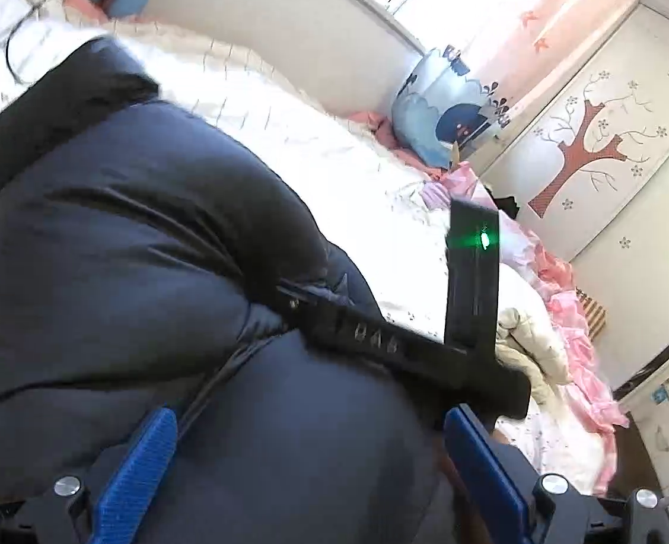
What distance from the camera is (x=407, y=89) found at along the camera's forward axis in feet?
3.870

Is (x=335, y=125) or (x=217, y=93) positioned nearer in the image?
(x=217, y=93)

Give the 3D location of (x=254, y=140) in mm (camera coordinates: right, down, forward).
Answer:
(-145, -248, 638)

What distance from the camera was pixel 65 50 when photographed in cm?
40.2

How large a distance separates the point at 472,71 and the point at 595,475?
4.395 ft

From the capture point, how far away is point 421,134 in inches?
49.41

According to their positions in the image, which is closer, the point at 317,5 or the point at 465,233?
the point at 465,233

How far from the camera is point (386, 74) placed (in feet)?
3.958

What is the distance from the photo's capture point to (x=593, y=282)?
1362 millimetres

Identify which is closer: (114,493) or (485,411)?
(114,493)

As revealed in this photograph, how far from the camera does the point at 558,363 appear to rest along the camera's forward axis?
0.686 m

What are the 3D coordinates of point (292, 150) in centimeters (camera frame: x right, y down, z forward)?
(-8.3, -24.7, 71.1)

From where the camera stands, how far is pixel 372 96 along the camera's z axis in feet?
4.108

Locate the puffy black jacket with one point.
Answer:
[143, 272]

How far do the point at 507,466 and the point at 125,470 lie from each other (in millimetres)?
96

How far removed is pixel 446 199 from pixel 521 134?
0.942m

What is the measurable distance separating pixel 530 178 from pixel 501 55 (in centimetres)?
65.7

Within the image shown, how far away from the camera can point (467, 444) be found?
3.68 inches
